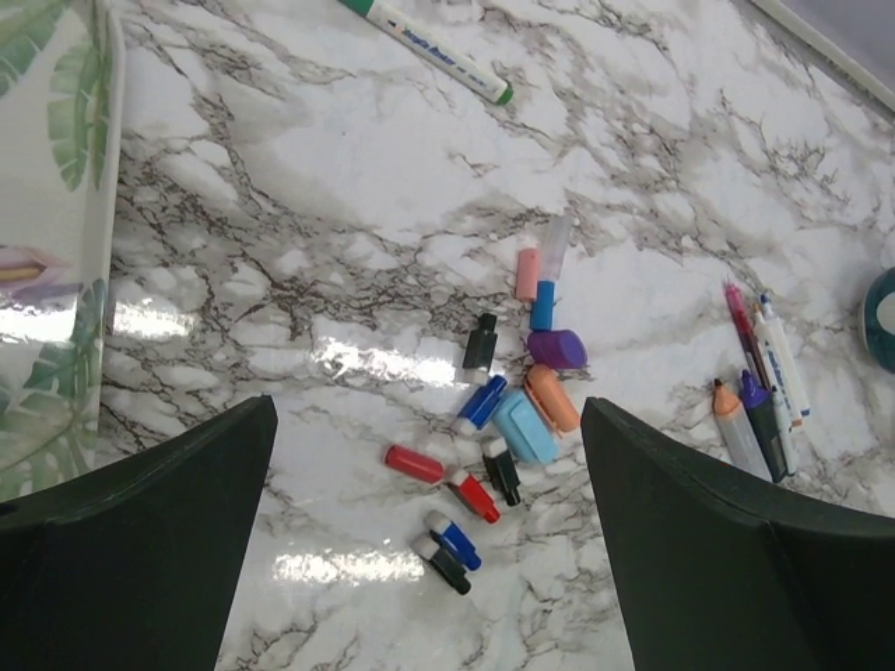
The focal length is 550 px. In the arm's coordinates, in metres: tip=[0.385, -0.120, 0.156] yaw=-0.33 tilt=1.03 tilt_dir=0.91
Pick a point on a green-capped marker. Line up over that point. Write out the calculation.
Green-capped marker: at (427, 52)
Going straight down, the gripper lands at: (304, 398)
Error right in the picture: about 0.061 m
Error up in the picture: about 0.192 m
Picture right, in the arm's axes = (cos(yaw), sin(yaw)) = (cos(-0.33), sin(-0.33)) = (0.946, -0.324)
Picture up, in the arm's axes = (-sin(yaw), cos(yaw)) = (0.324, 0.946)
Move = error right * picture right + error up * picture up = 0.061 * (0.946, -0.324) + 0.192 * (0.324, 0.946) = (0.120, 0.162) m
Goal = tip + move = (0.385, -0.120) + (0.120, 0.162) = (0.505, 0.042) m
Distance to move = sqrt(0.120^2 + 0.162^2) = 0.202 m
Already lined up (within 0.02 m)? 0.202 >= 0.02, so no
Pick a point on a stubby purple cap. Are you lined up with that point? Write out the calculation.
Stubby purple cap: at (557, 347)
Going straight down, the gripper lands at: (304, 398)
Error right in the picture: about 0.136 m
Error up in the picture: about 0.029 m
Picture right, in the arm's axes = (cos(yaw), sin(yaw)) = (cos(-0.33), sin(-0.33)) = (0.946, -0.324)
Picture up, in the arm's axes = (-sin(yaw), cos(yaw)) = (0.324, 0.946)
Move = error right * picture right + error up * picture up = 0.136 * (0.946, -0.324) + 0.029 * (0.324, 0.946) = (0.138, -0.017) m
Goal = tip + move = (0.385, -0.120) + (0.138, -0.017) = (0.523, -0.137) m
Distance to move = sqrt(0.138^2 + (-0.017)^2) = 0.139 m
Lined up (within 0.02 m)? 0.139 >= 0.02, so no
